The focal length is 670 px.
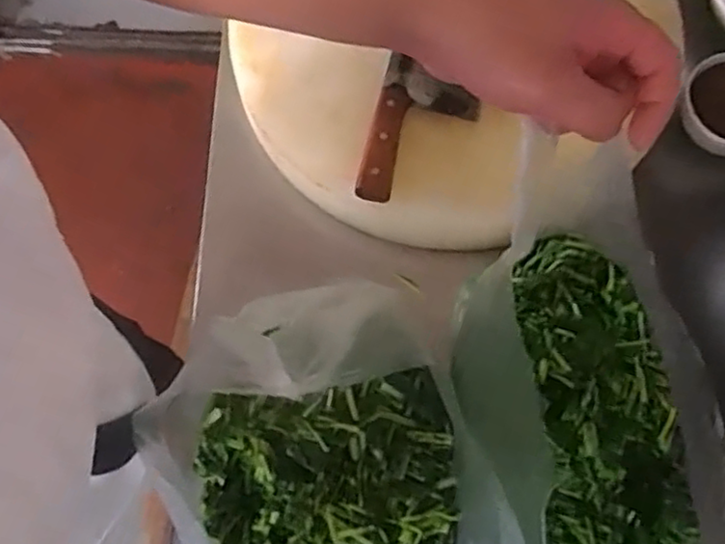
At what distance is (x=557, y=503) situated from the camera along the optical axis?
1.793 ft

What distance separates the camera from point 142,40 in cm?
176.2

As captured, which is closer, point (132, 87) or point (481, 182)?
point (481, 182)

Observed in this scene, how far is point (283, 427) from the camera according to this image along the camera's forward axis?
22.34 inches

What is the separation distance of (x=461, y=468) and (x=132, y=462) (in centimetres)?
27.1

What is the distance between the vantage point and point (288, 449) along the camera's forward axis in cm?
54.5

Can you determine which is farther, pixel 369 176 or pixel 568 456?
pixel 369 176

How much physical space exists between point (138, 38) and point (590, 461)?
1.645 m

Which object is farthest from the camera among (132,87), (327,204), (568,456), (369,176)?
(132,87)

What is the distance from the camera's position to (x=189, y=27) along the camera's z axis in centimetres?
173.5

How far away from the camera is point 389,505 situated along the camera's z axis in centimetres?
55.0

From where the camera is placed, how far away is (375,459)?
1.820ft

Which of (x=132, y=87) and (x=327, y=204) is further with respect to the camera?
(x=132, y=87)

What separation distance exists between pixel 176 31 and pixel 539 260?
1.449 m

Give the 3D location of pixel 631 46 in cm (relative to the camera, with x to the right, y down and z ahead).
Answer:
(13.8, -11.5, 34.0)

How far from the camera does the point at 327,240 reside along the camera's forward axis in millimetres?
748

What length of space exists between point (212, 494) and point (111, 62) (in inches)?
57.77

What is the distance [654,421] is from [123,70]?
1576 mm

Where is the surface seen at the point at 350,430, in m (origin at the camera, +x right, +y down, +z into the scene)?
(-0.010, 0.131, 0.551)

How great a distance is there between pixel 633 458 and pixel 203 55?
1527mm

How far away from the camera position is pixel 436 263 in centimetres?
70.2

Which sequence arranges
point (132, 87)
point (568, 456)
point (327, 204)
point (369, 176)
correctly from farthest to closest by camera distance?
point (132, 87), point (327, 204), point (369, 176), point (568, 456)

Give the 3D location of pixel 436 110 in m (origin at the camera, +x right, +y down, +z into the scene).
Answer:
(0.074, -0.162, 0.671)
